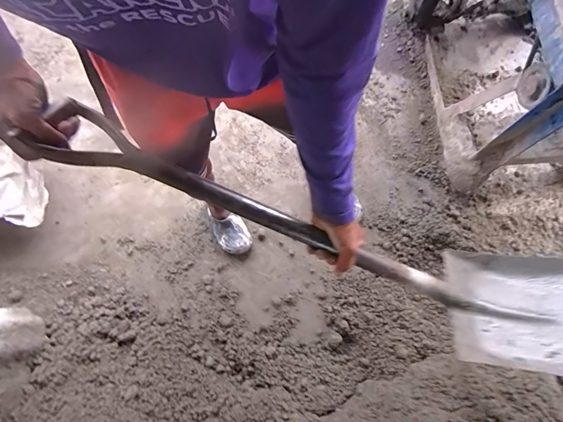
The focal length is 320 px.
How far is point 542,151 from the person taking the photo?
0.984 metres

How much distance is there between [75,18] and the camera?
310 millimetres

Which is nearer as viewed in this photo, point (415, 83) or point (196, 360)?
point (196, 360)

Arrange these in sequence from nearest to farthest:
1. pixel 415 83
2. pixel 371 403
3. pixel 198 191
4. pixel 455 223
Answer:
pixel 198 191
pixel 371 403
pixel 455 223
pixel 415 83

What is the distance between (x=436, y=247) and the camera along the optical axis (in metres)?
1.142

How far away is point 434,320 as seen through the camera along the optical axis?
1.026 m

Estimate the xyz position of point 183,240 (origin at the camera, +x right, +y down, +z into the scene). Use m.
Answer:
(-0.360, 0.112, 1.210)

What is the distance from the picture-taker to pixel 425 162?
126.6cm

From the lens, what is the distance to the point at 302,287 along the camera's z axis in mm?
1148

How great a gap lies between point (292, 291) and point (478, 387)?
61.3cm

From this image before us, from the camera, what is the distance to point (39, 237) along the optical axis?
123.8 cm

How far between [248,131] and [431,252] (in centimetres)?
84.9

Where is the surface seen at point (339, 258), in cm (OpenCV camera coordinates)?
(9.4, 7.9, 51.3)

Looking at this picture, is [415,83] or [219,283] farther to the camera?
[415,83]

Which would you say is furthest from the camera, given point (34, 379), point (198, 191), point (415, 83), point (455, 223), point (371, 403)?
point (415, 83)

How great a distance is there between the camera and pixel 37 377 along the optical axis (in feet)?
3.151

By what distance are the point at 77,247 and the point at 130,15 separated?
1124 mm

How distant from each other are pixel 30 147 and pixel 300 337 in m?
0.910

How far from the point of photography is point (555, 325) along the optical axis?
0.508m

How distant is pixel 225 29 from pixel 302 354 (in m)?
0.992

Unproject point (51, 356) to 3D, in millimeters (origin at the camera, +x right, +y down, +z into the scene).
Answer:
(-718, 461, 1026)

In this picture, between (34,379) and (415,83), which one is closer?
(34,379)

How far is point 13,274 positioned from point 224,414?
902mm
